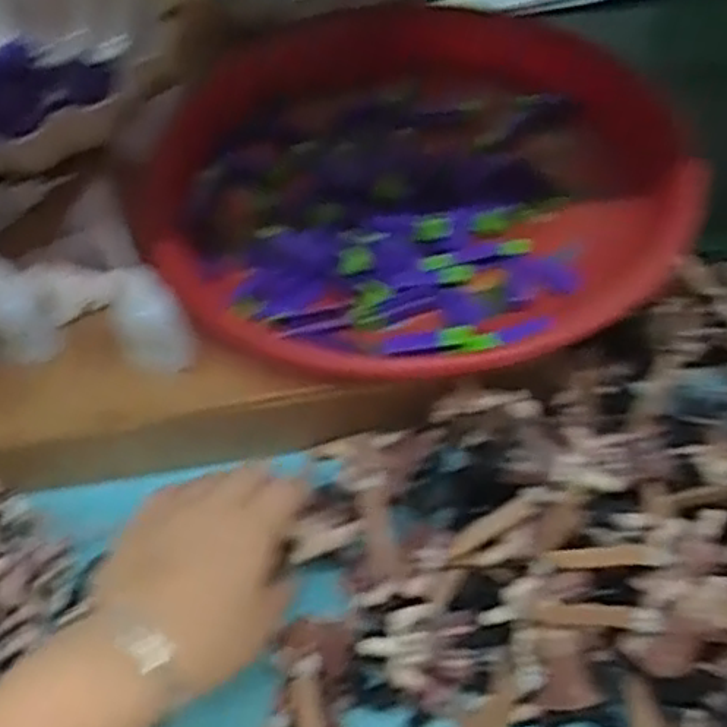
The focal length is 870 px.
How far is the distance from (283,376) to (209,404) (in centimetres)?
4.2

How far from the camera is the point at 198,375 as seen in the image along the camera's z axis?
46.6 centimetres

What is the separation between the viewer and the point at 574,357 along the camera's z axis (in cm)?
51.0

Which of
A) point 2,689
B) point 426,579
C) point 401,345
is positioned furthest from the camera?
point 401,345

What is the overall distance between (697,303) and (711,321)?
18 millimetres

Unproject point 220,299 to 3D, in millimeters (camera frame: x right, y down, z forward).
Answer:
(-80, -36, 485)

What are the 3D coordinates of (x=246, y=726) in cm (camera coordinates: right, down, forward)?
(-5.5, 17.0, 41.2)

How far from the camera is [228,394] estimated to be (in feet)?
1.511

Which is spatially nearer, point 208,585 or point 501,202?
point 208,585

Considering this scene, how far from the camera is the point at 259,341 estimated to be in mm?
459

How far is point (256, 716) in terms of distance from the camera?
0.414m

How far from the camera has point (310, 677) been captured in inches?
15.89

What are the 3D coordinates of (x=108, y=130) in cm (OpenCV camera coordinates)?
(-16.5, -15.1, 56.4)

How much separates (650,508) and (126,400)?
27.7 cm

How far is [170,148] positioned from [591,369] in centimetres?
29.2

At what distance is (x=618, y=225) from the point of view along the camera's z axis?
0.493 metres

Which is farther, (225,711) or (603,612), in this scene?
(225,711)

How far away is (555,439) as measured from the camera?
404mm

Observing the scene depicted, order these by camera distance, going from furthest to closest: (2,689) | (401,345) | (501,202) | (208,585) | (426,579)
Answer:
(501,202), (401,345), (426,579), (208,585), (2,689)

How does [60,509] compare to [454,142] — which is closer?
[60,509]

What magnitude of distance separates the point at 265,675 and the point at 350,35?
437mm

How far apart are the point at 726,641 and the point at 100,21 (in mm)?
585

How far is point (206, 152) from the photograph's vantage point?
0.557m
